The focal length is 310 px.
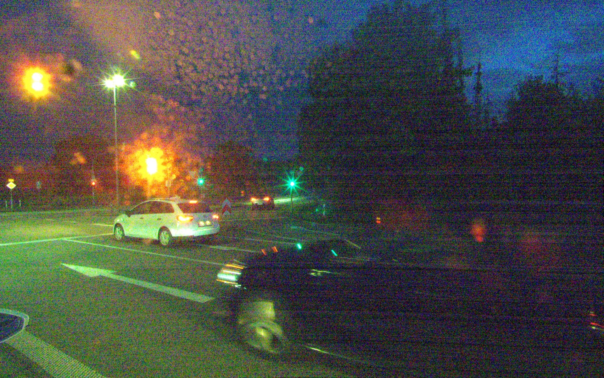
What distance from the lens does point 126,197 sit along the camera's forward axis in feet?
145

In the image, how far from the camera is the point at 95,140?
51.1 metres

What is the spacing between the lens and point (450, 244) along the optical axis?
356 centimetres

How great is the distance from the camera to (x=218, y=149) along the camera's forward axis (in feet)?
227

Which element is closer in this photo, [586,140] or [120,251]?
[120,251]

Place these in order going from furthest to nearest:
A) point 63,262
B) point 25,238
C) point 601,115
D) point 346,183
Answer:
point 346,183, point 601,115, point 25,238, point 63,262

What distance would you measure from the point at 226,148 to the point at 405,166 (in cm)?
5563

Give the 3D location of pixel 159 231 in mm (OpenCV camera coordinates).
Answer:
(-4348, 1062, 9403)

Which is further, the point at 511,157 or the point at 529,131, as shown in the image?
the point at 529,131

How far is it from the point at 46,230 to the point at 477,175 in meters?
20.6

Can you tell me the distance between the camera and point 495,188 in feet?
51.1

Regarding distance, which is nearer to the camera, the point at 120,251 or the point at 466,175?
the point at 120,251

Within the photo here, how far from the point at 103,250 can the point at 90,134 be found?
174 feet

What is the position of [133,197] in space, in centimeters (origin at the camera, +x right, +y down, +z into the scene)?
(-2453, 39, 4499)

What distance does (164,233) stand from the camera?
9.23 metres

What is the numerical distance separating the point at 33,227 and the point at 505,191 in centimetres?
2308

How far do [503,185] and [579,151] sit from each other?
10.6 feet

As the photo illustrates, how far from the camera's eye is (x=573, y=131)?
14052 mm

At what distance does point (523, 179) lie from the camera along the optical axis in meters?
15.9

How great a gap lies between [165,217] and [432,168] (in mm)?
13834

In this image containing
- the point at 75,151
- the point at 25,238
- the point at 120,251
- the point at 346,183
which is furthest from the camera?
the point at 75,151

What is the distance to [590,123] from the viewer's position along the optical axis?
1403 cm

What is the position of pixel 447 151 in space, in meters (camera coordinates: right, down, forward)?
(7.69, -2.18, 16.32)
